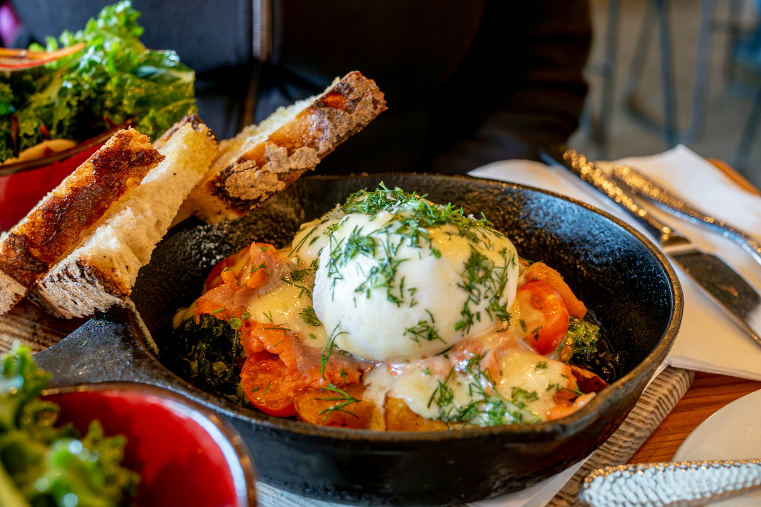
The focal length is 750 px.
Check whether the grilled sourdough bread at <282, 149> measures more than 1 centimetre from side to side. yes
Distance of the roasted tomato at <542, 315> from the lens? 24.2 centimetres
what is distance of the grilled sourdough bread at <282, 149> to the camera 28.5 centimetres
